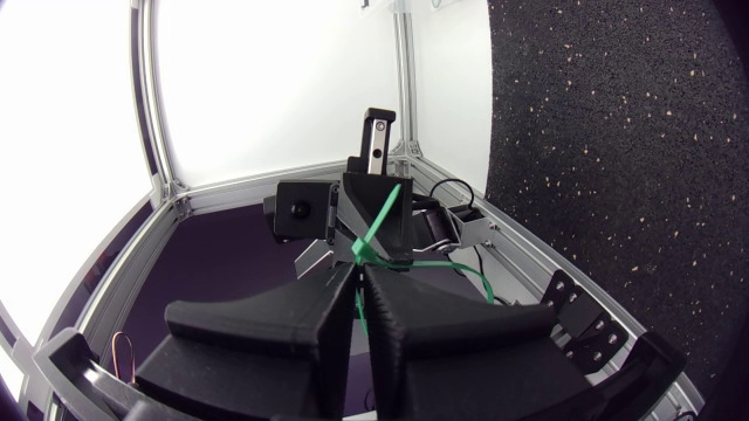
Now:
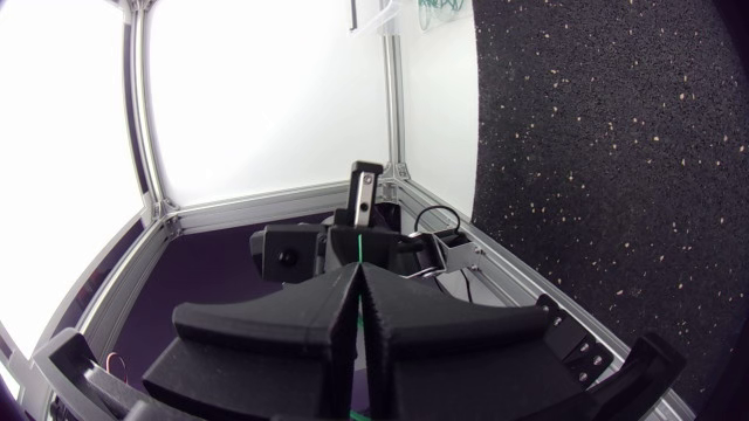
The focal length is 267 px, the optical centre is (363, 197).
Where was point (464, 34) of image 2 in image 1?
[476, 10]
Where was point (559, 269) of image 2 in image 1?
[575, 244]
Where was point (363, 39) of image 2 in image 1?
[374, 16]
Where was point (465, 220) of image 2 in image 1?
[478, 196]
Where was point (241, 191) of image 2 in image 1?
[252, 169]
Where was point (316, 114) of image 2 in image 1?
[327, 91]
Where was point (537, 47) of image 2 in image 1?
[550, 22]
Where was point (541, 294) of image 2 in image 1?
[556, 269]
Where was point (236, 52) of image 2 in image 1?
[246, 31]
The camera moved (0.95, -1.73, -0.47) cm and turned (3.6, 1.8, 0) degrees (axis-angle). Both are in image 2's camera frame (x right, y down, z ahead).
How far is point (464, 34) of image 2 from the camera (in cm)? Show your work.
In image 1: (476, 10)
Lens distortion: too large to triangulate
Depth ≈ 41.2 cm
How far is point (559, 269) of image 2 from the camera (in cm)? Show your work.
In image 1: (575, 244)
Lens distortion: too large to triangulate
Depth ≈ 29.3 cm
